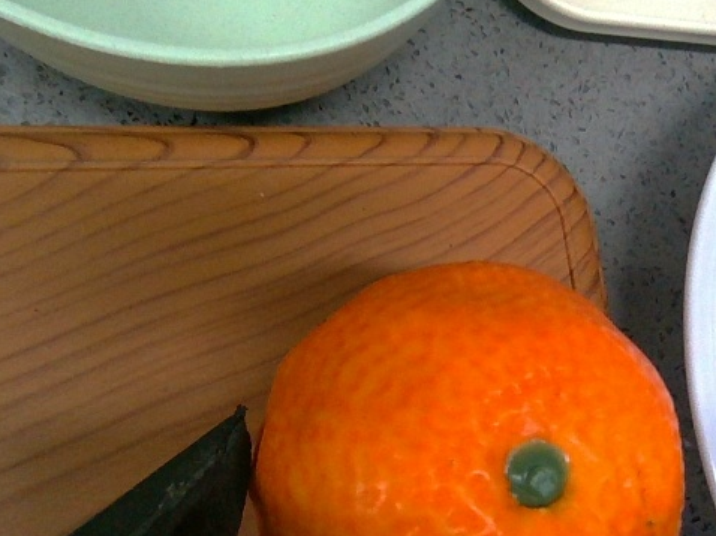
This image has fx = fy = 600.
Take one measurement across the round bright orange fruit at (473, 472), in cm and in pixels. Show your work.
Physical span ~ 6.4 cm
Endpoints: (255, 472), (683, 472)
Span in pixels = 683 - 255 = 428 px
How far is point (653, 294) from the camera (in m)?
0.182
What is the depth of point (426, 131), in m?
0.165
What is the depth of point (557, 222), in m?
0.170
